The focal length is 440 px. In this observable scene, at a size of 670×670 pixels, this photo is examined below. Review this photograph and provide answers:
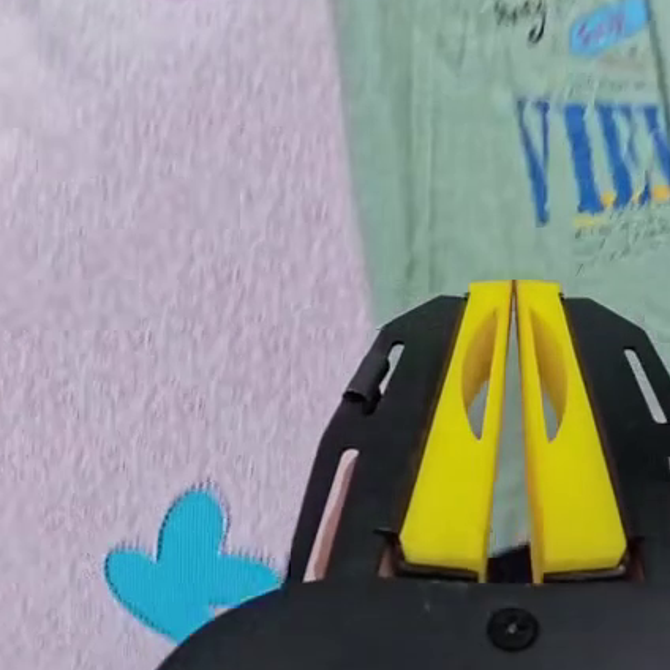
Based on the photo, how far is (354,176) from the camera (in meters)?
0.235

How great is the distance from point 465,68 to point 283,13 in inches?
4.47

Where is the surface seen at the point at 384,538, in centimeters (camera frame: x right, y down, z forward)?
(0.6, 3.3, 6.9)

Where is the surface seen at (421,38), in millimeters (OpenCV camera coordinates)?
(39, -172, 223)

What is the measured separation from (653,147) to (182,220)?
33.0 centimetres

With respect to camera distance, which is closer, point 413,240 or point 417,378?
point 417,378

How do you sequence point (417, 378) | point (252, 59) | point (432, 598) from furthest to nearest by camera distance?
point (252, 59), point (417, 378), point (432, 598)

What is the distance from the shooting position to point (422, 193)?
0.240 meters

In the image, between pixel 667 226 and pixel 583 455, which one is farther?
pixel 667 226

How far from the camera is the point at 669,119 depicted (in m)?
0.259

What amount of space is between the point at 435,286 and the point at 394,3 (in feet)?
0.556

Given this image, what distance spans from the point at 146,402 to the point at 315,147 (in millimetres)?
158

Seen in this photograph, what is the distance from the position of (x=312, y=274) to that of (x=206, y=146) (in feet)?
0.286

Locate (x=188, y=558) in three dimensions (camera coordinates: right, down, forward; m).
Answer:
(-0.090, 0.124, 0.241)

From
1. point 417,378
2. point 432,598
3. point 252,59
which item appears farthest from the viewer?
point 252,59

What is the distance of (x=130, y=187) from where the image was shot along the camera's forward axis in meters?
0.220

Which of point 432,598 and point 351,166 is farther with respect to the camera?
point 351,166

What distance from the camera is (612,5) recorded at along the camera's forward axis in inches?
9.54

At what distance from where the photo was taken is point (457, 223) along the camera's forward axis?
244mm

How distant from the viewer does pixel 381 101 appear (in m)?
0.229

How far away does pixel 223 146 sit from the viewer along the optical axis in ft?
0.734

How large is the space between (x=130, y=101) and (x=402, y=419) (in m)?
0.225

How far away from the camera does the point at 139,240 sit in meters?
0.224
